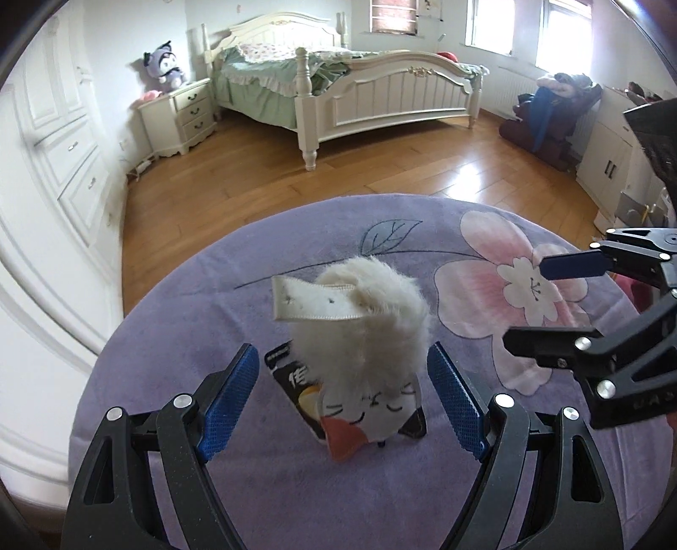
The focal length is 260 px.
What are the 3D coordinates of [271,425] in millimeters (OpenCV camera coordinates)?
(-37, 77, 122)

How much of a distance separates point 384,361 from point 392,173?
1418 millimetres

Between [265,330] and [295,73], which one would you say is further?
[295,73]

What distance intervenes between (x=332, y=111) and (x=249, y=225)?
1328mm

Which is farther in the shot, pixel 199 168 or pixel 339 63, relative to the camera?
pixel 199 168

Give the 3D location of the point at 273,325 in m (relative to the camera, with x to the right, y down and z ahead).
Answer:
(-0.041, 0.026, 0.156)

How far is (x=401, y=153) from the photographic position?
4.970 feet

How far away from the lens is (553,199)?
1296 millimetres

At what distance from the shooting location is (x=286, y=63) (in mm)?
1071

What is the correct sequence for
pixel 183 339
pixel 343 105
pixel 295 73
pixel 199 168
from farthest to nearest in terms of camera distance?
1. pixel 199 168
2. pixel 343 105
3. pixel 295 73
4. pixel 183 339

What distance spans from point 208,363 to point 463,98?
2.605m

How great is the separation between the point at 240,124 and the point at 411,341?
2.670 meters

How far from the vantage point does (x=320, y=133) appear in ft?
4.146

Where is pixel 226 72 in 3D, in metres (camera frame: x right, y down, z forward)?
(-1.098, -2.027, 1.724)

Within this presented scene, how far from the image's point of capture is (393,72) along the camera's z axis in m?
1.204

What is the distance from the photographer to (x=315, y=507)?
0.095 m

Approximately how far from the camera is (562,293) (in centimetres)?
16.4

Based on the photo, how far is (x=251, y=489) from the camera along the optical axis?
0.324ft

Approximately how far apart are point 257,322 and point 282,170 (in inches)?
56.18

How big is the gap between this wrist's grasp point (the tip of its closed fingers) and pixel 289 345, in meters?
0.035

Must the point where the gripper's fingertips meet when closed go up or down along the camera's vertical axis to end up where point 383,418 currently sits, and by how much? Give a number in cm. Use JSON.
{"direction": "down", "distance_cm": 3.1}

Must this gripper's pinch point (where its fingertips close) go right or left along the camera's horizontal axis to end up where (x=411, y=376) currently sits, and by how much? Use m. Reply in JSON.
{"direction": "right", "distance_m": 0.035}

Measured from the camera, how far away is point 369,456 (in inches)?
4.42

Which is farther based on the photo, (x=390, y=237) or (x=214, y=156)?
(x=214, y=156)

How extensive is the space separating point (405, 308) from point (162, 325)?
0.517ft

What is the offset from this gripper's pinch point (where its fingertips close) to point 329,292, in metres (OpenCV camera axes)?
(-0.004, -0.031, -0.029)

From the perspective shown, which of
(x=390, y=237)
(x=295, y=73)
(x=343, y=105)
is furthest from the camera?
(x=343, y=105)
